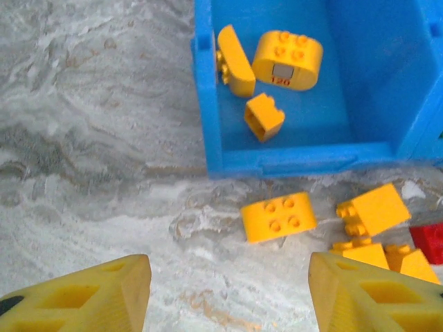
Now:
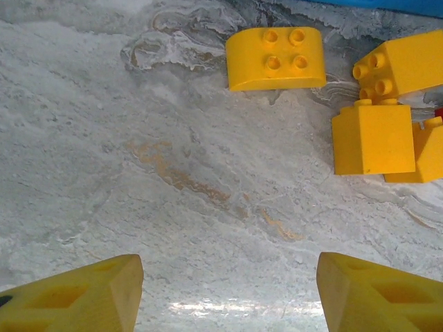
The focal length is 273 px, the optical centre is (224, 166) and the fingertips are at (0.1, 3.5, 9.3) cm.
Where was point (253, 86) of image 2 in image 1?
[265, 238]
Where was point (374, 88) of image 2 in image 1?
[353, 229]
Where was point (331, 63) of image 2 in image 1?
[319, 207]
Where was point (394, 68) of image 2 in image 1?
[363, 218]
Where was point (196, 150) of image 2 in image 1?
[231, 292]
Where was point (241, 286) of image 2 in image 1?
out of view
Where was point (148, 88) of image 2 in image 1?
[190, 251]
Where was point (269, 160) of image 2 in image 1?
[286, 291]
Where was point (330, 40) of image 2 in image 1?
[315, 190]
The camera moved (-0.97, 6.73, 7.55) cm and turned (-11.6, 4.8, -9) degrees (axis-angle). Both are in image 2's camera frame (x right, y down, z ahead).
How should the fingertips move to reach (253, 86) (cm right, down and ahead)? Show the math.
Match in image 1: (265, 238)
Lens distortion: small
Without the rotation = (265, 238) rotated by (11.6, -4.8, 9) degrees = (234, 185)
Disparity in y = 185 - 86 = 99 px
Pixels from centre = 185 - 166 = 19 px
Depth = (focal length · move down - pixels from centre · move ahead) / disparity = (273 · 6.73 - 19 · 7.55) / 99 = (1837.29 - 143.45) / 99 = 1693.84 / 99 = 17.1 cm
Right of the camera = (x - centre x) · depth / focal length = (253 - 224) · 17.1 / 273 = 1.8 cm
Down from the camera = (y - centre y) · depth / focal length = (86 - 166) · 17.1 / 273 = -5.0 cm
From the fingertips = (right, down, depth) - fingertips = (1.8, -5.0, 17.1) - (0.1, 3.5, 9.3) = (1.7, -8.5, 7.8) cm
Between the fingers? no
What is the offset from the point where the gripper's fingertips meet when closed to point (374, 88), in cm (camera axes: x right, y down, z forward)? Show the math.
Match in image 1: (353, 229)
Lens distortion: small
Without the rotation = (353, 229) rotated by (11.6, -4.8, 9) degrees = (316, 188)
Disparity in y = 188 - 88 = 100 px
Pixels from centre = 188 - 166 = 22 px
Depth = (focal length · move down - pixels from centre · move ahead) / disparity = (273 · 6.73 - 22 · 7.55) / 100 = (1837.29 - 166.1) / 100 = 1671.19 / 100 = 16.7 cm
Right of the camera ≈ 9.3 cm
Down from the camera ≈ -4.9 cm
From the fingertips = (right, down, depth) - fingertips = (9.3, -4.9, 16.7) - (0.1, 3.5, 9.3) = (9.2, -8.4, 7.4) cm
Between the fingers? no
